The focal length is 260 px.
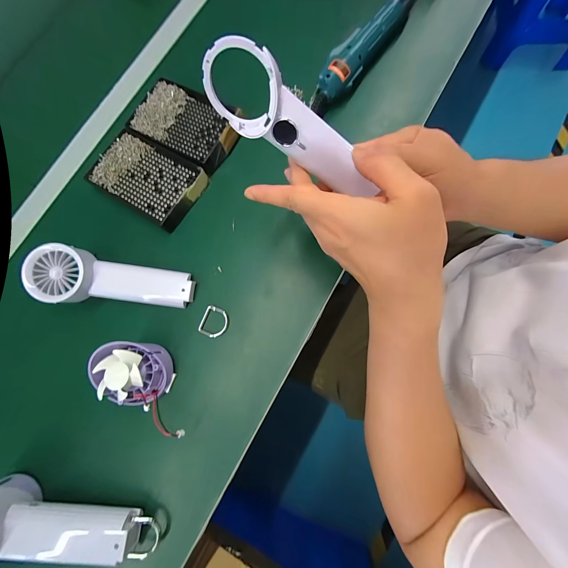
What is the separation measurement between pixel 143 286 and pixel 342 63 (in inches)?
14.31

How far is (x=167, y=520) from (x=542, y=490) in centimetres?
32.6

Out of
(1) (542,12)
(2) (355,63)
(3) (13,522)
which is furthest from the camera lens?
(1) (542,12)

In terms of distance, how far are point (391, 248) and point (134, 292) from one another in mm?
275

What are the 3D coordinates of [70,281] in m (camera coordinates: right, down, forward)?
(-0.232, -0.003, 0.285)

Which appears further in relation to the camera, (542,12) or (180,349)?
(542,12)

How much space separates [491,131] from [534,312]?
1738 millimetres

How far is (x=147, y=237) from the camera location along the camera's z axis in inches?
13.23

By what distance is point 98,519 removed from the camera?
254 mm

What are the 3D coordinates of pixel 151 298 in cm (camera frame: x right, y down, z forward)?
(-15.4, 1.7, 30.4)

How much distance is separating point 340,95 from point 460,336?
336 millimetres

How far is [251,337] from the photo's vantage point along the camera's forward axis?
0.988ft

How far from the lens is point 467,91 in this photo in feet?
4.408

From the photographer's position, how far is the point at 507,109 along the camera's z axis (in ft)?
4.483

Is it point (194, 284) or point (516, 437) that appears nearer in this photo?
point (516, 437)

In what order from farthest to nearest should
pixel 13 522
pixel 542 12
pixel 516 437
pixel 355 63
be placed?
pixel 542 12 → pixel 355 63 → pixel 13 522 → pixel 516 437

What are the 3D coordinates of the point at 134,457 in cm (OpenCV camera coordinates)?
(-17.7, 20.5, 31.1)

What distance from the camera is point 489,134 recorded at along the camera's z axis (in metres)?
1.464

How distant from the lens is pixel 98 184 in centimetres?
34.4

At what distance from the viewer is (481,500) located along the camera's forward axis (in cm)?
22.5

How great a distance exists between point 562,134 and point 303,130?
1.624m

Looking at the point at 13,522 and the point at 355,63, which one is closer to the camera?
the point at 13,522

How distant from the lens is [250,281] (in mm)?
314
